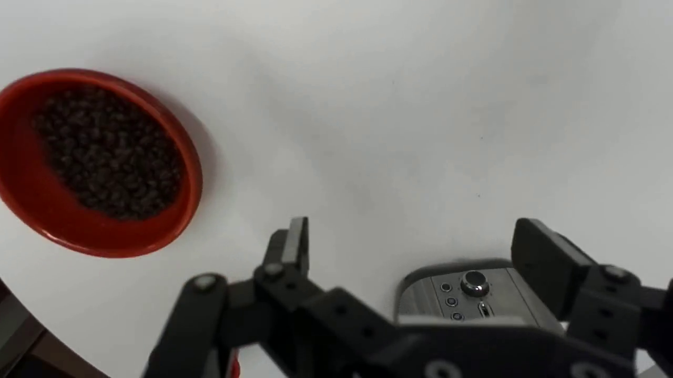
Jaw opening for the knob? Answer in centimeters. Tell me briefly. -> Approximately 2.7 cm.
